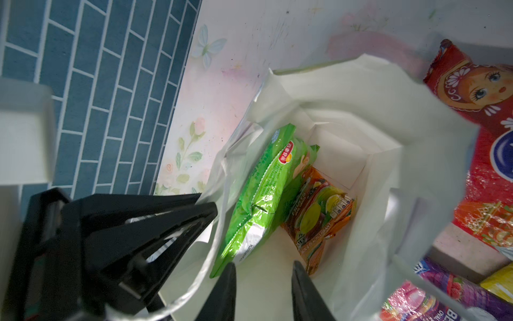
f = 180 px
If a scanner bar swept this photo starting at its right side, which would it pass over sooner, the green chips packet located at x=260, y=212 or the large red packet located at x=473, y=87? the large red packet
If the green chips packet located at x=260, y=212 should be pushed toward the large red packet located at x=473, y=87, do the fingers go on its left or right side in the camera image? left
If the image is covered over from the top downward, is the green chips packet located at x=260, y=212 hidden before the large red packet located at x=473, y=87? no
